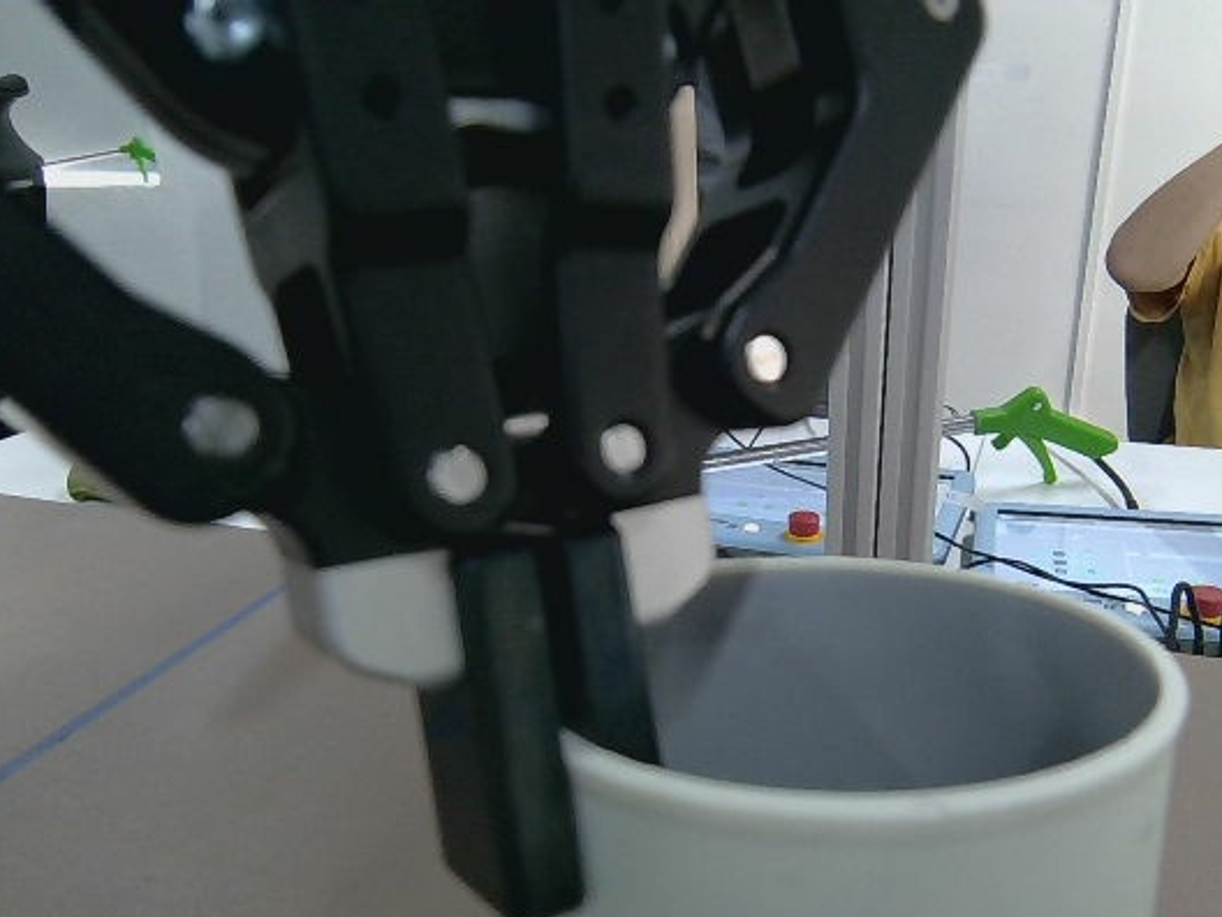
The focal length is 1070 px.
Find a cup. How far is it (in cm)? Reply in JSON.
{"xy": [878, 881], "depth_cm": 11.1}
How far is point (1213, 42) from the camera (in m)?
2.10
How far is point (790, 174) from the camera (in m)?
0.14
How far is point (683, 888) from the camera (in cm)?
11.6
